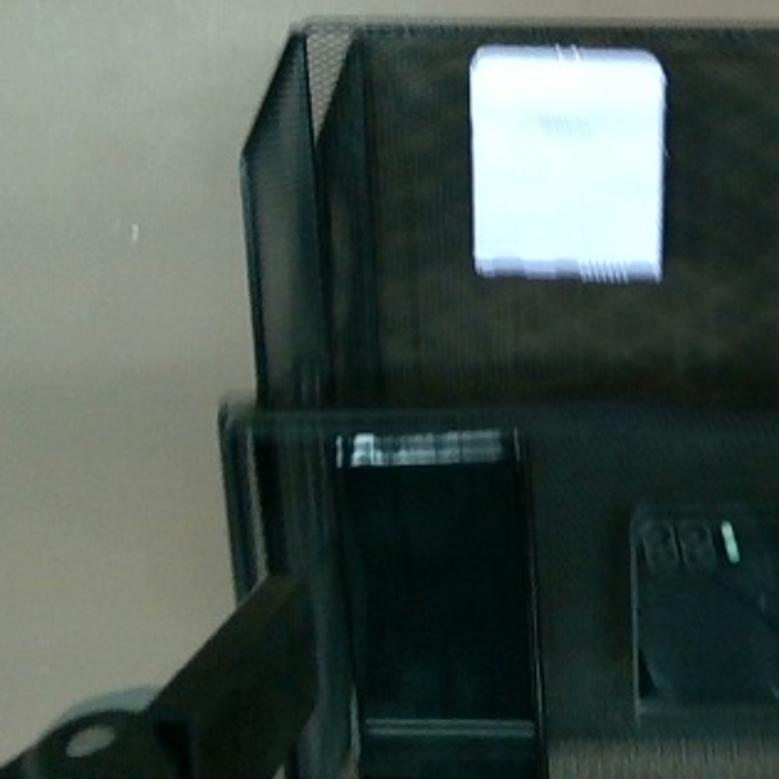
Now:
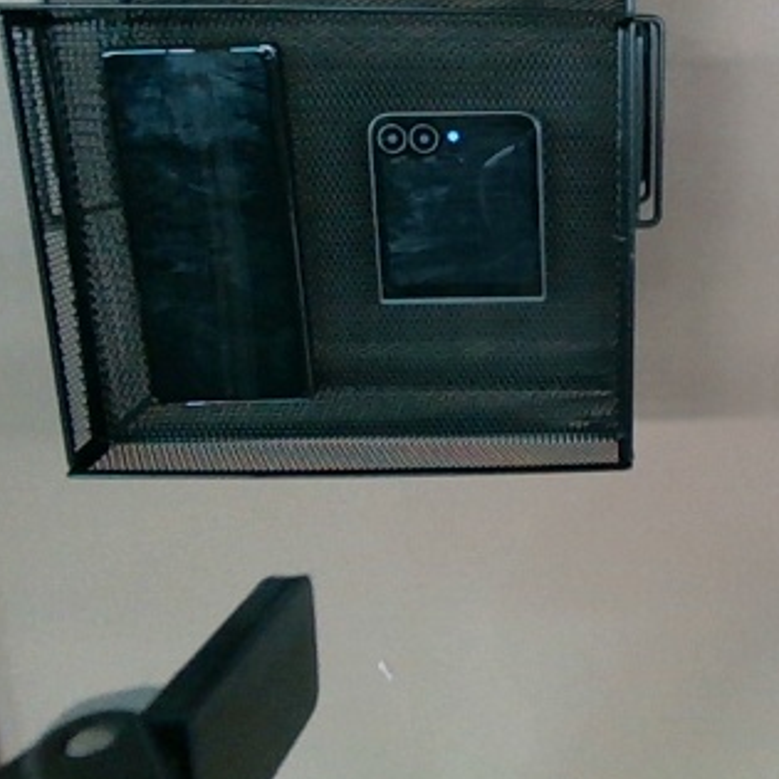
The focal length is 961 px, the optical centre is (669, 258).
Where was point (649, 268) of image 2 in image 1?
out of view
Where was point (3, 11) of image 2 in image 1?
[226, 416]
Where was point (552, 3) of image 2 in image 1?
out of view
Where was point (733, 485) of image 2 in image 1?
out of view
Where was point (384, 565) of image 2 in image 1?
out of view
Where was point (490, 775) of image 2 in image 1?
out of view
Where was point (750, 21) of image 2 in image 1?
out of view
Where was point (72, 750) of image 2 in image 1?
on the gripper
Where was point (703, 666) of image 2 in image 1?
out of view
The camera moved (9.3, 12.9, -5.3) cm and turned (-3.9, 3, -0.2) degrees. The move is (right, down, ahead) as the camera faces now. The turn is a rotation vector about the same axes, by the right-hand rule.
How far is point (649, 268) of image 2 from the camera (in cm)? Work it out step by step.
In image 1: out of view, so can't triangulate
Estimated depth: about 56.6 cm
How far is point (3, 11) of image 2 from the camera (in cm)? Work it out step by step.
In image 1: (226, 416)
Lens distortion: too large to triangulate
Estimated depth: about 36.9 cm
